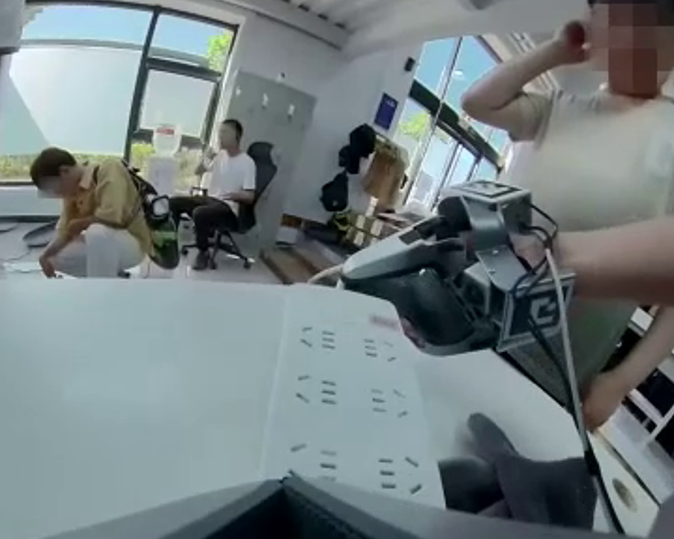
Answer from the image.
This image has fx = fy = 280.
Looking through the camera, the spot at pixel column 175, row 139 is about 2.5 m away.
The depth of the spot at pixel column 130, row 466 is 0.1 m.
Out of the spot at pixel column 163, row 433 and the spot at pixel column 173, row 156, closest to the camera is the spot at pixel column 163, row 433.
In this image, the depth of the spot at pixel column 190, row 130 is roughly 3.0 m.
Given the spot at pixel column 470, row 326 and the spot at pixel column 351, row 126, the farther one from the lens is the spot at pixel column 351, row 126.
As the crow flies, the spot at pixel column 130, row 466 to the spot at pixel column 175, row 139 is 3.2 m.
